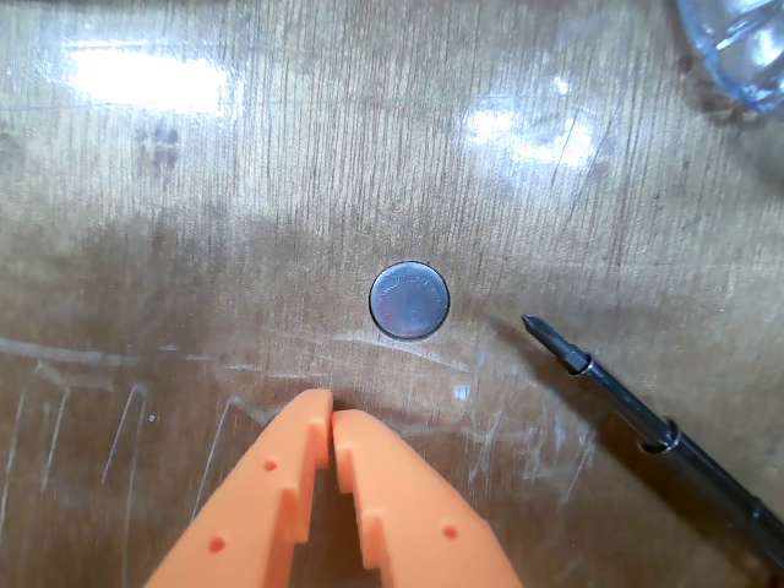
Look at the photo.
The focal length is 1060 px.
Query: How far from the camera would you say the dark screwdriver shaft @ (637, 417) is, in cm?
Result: It's about 15.6 cm away.
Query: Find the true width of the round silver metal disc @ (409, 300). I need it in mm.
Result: Best guess: 12 mm.
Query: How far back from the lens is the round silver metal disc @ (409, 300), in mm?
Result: 158 mm.
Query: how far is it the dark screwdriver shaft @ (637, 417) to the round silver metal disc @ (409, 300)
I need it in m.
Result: It comes to 0.038 m.
